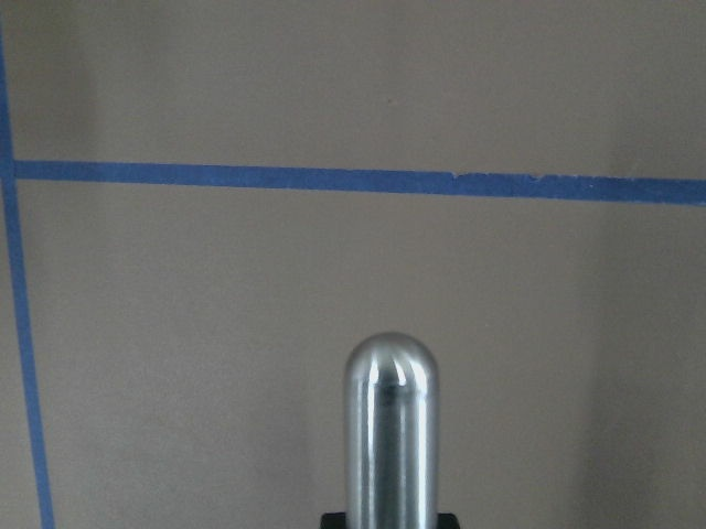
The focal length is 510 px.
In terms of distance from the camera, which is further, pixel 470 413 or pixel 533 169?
pixel 470 413

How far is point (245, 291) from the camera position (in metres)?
0.251

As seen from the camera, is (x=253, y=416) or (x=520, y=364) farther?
(x=253, y=416)

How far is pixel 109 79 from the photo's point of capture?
9.70 inches

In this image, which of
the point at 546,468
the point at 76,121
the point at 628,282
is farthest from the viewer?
the point at 76,121

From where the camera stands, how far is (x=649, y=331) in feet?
0.694

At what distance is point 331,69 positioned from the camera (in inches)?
8.70

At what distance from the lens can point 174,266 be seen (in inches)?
10.15

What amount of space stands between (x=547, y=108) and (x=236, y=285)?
0.160 metres

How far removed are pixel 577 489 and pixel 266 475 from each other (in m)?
0.152

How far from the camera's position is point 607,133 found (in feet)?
0.660

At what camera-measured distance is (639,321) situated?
0.212 metres

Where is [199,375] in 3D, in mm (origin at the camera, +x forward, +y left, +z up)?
(267, 80, -56)

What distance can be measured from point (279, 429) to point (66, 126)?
0.187 meters

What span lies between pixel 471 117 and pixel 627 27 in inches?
2.54

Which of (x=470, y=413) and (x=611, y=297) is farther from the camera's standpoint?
(x=470, y=413)

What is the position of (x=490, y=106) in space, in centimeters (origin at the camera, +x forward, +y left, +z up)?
(20.9, -5.6, 6.6)

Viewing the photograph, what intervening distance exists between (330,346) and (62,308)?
152mm

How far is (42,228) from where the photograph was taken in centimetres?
27.2

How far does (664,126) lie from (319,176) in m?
0.140

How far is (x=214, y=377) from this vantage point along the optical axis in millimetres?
265

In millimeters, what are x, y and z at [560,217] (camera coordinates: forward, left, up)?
(211, -85, 21)

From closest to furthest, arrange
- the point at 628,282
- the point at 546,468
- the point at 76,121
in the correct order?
the point at 628,282, the point at 546,468, the point at 76,121
